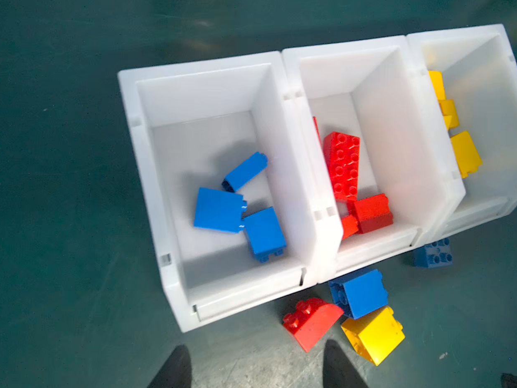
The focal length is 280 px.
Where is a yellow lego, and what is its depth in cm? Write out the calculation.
Location: (375, 335)
Opposite edges: (353, 348), (396, 321)
Size in pixels = sqrt((396 - 353)**2 + (348 - 321)**2) = 51 px
Real size ~ 4.8 cm
Depth = focal length * real size / size in pixels = 280 * 4.8 / 51 = 26.4 cm
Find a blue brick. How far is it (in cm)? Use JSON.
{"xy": [359, 293], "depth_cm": 25.5}
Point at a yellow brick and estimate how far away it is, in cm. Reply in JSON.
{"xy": [448, 104], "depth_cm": 33.0}
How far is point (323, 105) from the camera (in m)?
0.307
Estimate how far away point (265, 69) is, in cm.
21.8
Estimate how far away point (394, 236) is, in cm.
25.9
